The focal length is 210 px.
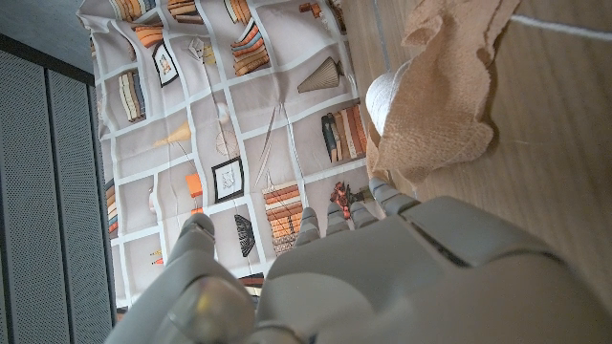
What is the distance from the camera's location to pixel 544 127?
10.5 cm

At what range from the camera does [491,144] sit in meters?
0.142

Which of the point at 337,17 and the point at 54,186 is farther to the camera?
the point at 54,186

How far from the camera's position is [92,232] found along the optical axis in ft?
3.962

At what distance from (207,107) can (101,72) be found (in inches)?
17.75

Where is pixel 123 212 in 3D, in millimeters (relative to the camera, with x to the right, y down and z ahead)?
(-571, 105, 685)

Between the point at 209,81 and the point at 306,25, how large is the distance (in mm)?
319

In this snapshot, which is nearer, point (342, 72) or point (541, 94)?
point (541, 94)

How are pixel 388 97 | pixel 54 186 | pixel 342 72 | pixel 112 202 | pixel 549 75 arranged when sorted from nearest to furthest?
pixel 549 75
pixel 388 97
pixel 342 72
pixel 112 202
pixel 54 186

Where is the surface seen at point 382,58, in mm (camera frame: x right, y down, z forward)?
(126, -170, 332)

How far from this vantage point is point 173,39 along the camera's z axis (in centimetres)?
66.7

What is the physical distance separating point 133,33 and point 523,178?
3.288ft

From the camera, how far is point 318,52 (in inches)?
23.44

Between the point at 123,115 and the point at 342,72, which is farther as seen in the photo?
the point at 123,115

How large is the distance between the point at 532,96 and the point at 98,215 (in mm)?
1745

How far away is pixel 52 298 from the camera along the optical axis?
1034 mm

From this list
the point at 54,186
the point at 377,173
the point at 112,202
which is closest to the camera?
the point at 377,173

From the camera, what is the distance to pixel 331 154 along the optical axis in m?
0.584

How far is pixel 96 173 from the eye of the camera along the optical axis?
1.266 m

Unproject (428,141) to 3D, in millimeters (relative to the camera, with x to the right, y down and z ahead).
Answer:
(87, -22, 146)

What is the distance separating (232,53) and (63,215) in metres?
1.255

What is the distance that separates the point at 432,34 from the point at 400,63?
120 mm

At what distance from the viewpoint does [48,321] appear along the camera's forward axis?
1.012 m
